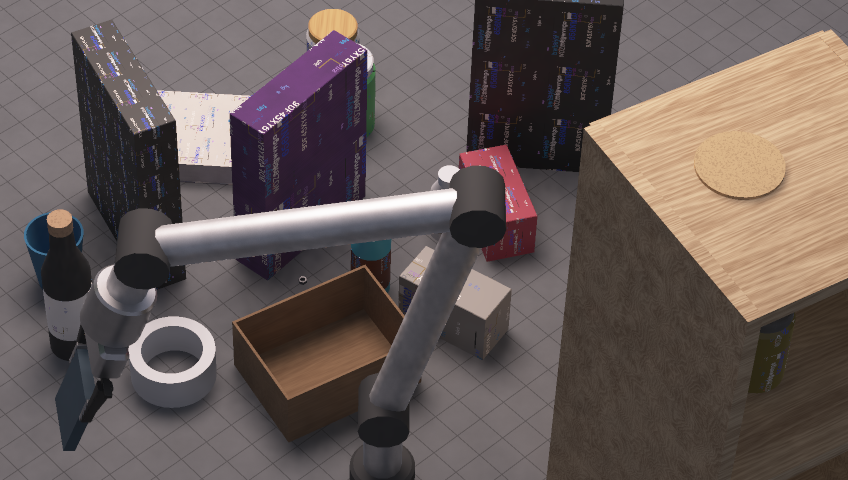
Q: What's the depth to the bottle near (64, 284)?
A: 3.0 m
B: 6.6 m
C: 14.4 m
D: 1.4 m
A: A
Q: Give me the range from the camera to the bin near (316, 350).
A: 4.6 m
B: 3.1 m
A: B
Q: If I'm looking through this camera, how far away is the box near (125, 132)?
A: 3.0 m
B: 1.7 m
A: A
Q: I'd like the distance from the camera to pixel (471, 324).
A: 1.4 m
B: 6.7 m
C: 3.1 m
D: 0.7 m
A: C
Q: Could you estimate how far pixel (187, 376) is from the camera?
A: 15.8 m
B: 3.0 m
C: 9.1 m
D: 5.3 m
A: B
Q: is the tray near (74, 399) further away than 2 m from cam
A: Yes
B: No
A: A
